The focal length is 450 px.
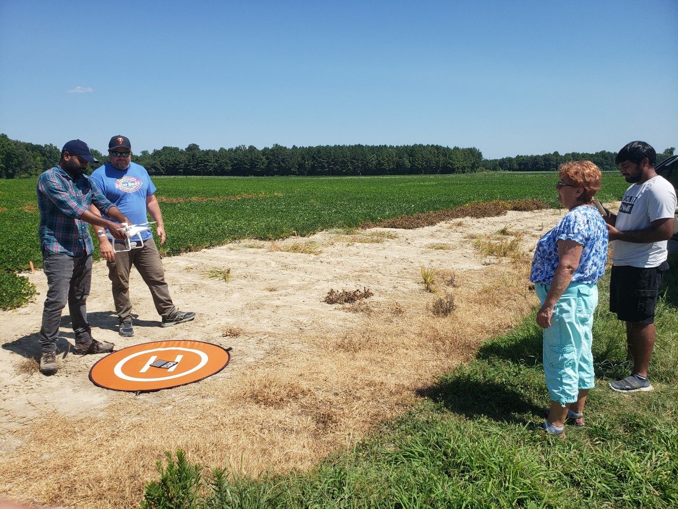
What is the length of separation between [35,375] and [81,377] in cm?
49

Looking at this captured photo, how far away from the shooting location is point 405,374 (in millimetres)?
4699

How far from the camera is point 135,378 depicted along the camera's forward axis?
4.59 metres

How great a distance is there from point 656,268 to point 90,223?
223 inches

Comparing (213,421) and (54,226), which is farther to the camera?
(54,226)

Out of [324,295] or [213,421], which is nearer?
[213,421]

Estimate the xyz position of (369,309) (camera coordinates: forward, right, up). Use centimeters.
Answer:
(692, 47, -84)

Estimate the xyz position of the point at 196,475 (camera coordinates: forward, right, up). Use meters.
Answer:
(2.70, -0.85, -1.33)

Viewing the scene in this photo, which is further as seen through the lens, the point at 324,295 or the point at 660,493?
the point at 324,295

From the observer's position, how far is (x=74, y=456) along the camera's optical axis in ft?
10.7

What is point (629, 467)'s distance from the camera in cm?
299

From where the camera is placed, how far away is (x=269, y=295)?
780 centimetres

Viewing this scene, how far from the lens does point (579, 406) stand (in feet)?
12.0

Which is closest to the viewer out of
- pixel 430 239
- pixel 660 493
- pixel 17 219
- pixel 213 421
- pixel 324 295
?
pixel 660 493

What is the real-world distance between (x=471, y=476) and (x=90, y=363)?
4226mm

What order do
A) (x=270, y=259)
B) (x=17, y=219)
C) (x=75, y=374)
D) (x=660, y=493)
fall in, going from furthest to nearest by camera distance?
(x=17, y=219)
(x=270, y=259)
(x=75, y=374)
(x=660, y=493)

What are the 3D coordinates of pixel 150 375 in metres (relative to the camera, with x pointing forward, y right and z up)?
(4.68, -1.97, -1.26)

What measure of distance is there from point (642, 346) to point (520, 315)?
8.38 feet

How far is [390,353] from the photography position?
5.25 m

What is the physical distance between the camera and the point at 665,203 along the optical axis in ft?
12.7

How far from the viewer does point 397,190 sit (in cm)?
4625

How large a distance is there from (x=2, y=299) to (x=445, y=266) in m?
8.37

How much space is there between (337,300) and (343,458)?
411cm
